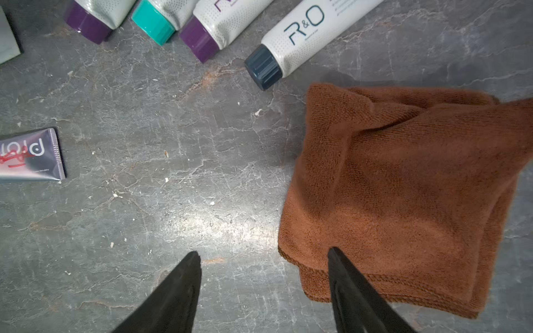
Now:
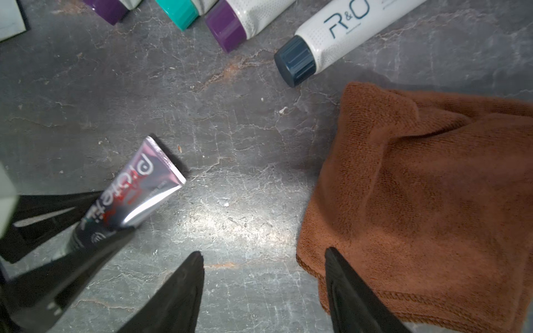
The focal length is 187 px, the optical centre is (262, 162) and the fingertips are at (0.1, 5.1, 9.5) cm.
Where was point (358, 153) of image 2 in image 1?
[320, 147]
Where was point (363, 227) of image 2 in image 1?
[332, 215]
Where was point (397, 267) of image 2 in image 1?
[367, 250]
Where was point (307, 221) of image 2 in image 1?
[285, 213]
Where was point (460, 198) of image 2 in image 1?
[418, 183]
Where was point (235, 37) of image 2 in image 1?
[208, 48]
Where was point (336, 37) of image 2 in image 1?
[296, 44]
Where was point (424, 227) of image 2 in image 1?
[387, 212]
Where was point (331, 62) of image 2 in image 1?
[296, 65]
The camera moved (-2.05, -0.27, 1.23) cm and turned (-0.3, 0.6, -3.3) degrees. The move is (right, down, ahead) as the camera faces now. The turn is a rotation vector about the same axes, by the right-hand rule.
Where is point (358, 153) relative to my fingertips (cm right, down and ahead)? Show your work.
Match in image 1: (320, 147)
Lens distortion: small
Without the rotation = (320, 147) rotated by (0.3, -0.6, 3.3) degrees = (319, 149)
Disparity in x = 319 - 358 = -39 px
Pixels from centre = 319 - 262 = 57 px
Depth = (focal length * move right - pixels from centre * move ahead) / disparity = (187 * (-2.05) - 57 * 1.23) / (-39) = (-383.35 - 70.11) / (-39) = -453.46 / (-39) = 11.6 cm
Right of the camera = (x - centre x) * depth / focal length = (358 - 262) * 11.6 / 187 = 6.0 cm
Down from the camera = (y - centre y) * depth / focal length = (153 - 162) * 11.6 / 187 = -0.6 cm
From the fingertips = (right, down, depth) - fingertips = (6.0, -0.6, 11.6) - (0.1, 5.1, 9.5) = (5.9, -5.7, 2.1) cm
Between the fingers? no
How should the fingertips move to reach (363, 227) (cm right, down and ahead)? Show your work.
Match in image 1: (332, 215)
Lens distortion: small
Without the rotation = (332, 215) rotated by (0.3, -0.6, 3.3) degrees = (327, 218)
Disparity in x = 327 - 363 = -36 px
Pixels from centre = 327 - 262 = 65 px
Depth = (focal length * move right - pixels from centre * move ahead) / disparity = (187 * (-2.05) - 65 * 1.23) / (-36) = (-383.35 - 79.95) / (-36) = -463.3 / (-36) = 12.9 cm
Right of the camera ~ 7.0 cm
Down from the camera ~ 4.1 cm
From the fingertips = (right, down, depth) - fingertips = (7.0, 4.1, 12.9) - (0.1, 5.1, 9.5) = (6.9, -1.0, 3.4) cm
Between the fingers? no
